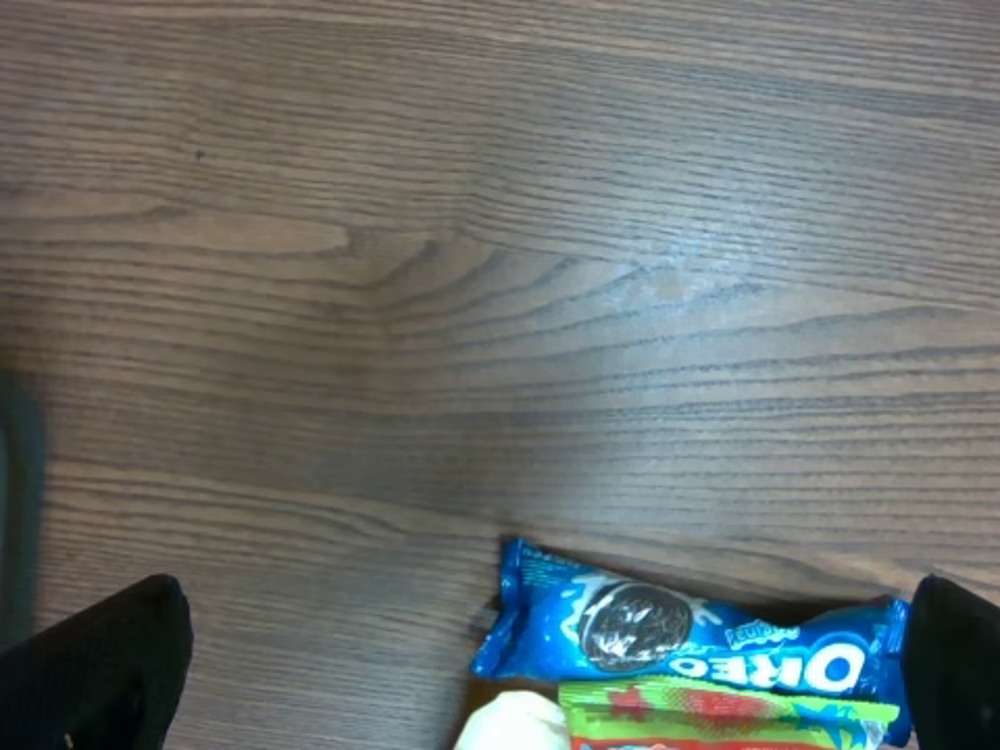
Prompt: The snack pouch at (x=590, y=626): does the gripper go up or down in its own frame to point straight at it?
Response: Down

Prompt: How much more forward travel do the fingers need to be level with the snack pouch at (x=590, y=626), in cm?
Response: Approx. 13.3 centimetres

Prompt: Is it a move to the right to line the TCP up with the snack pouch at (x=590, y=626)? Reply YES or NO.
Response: YES

